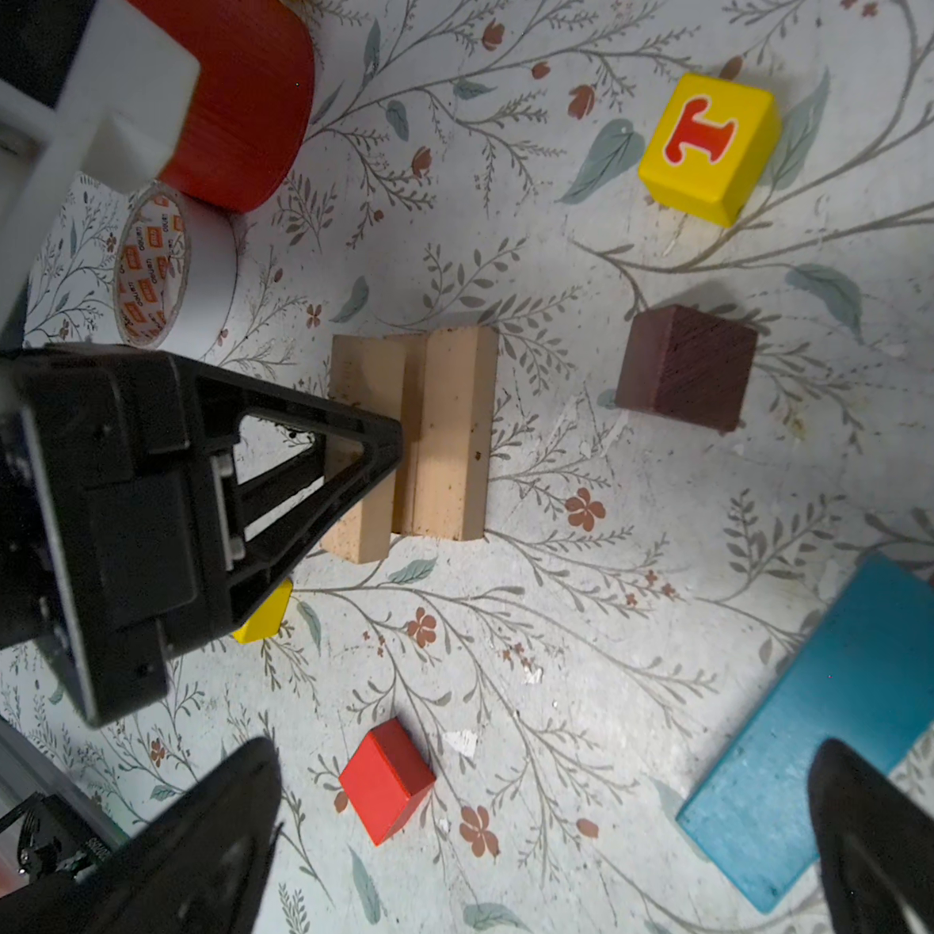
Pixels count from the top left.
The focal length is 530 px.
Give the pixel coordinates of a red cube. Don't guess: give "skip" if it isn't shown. (385, 777)
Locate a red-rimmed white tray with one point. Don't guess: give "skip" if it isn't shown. skip
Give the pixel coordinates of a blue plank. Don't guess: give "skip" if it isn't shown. (848, 723)
